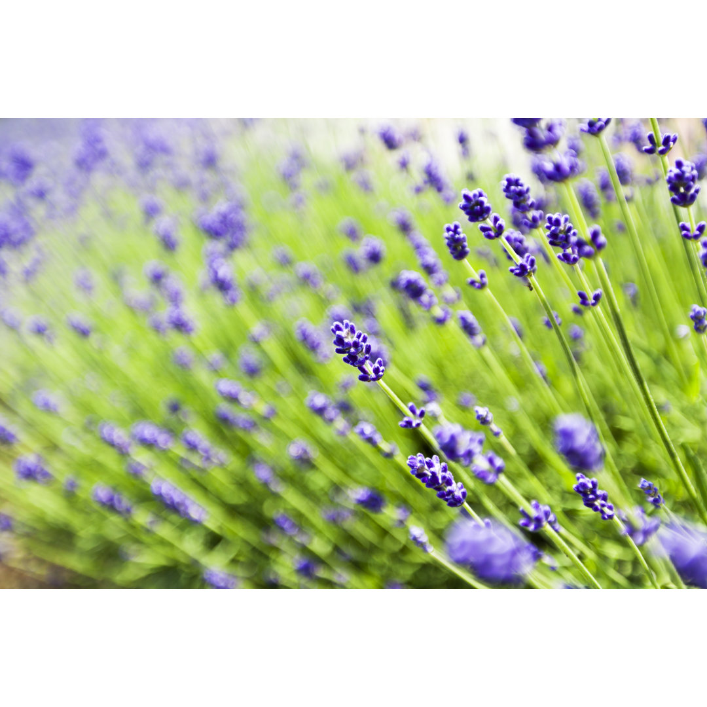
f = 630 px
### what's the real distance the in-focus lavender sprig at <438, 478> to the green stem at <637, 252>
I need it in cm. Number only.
14.4

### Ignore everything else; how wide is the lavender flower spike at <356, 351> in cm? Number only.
1.2

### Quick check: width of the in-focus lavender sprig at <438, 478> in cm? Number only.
1.2

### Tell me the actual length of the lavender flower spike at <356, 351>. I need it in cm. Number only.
2.9

